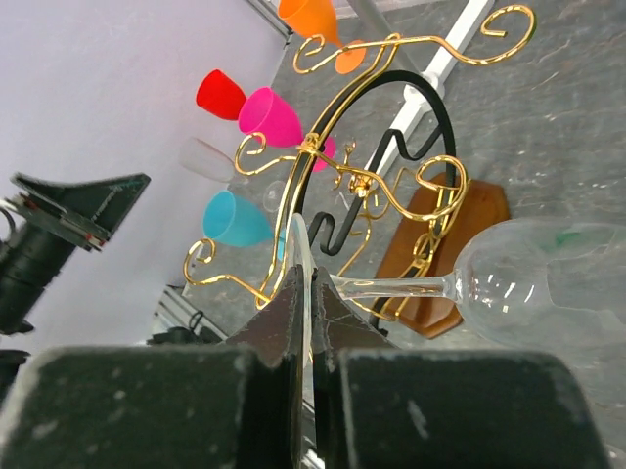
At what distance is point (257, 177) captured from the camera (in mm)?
841

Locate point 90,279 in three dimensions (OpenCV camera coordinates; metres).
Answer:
(-0.488, 0.097, 0.832)

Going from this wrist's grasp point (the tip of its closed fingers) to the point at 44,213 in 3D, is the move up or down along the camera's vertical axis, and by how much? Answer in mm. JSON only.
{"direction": "up", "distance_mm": 39}

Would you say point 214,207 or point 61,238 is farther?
point 214,207

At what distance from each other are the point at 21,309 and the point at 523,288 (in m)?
0.448

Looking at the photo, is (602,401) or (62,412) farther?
(602,401)

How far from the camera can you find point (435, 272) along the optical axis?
1.625ft

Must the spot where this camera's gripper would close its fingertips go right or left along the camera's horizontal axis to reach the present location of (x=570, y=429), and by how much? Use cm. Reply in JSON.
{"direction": "right", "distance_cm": 2.3}

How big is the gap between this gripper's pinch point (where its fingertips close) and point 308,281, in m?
0.021

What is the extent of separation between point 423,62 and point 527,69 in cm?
17.5

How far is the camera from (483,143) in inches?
20.56

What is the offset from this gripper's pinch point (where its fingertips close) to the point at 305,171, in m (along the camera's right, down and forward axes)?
(-0.004, -0.068, 0.155)

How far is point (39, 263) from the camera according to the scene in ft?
1.272

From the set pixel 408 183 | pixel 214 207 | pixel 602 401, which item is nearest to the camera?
pixel 602 401

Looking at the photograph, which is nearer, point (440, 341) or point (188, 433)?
point (188, 433)

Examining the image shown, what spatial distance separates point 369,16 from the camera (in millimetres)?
458

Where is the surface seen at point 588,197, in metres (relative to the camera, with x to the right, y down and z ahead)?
(0.308, -0.042, 0.423)

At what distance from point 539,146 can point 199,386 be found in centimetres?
54.4

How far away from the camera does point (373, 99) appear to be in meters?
0.684

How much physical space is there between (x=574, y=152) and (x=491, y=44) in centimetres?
22.2

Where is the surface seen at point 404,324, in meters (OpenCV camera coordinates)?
(0.123, 0.120, 0.513)

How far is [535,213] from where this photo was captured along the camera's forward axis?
0.453 metres

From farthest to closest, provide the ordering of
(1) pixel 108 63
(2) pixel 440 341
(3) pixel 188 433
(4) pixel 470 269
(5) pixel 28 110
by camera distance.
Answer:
1. (1) pixel 108 63
2. (5) pixel 28 110
3. (2) pixel 440 341
4. (4) pixel 470 269
5. (3) pixel 188 433

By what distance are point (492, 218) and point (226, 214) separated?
15.72 inches

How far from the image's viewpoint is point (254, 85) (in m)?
0.978

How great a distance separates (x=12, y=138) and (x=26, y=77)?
0.111m

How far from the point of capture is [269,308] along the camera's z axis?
0.102 m
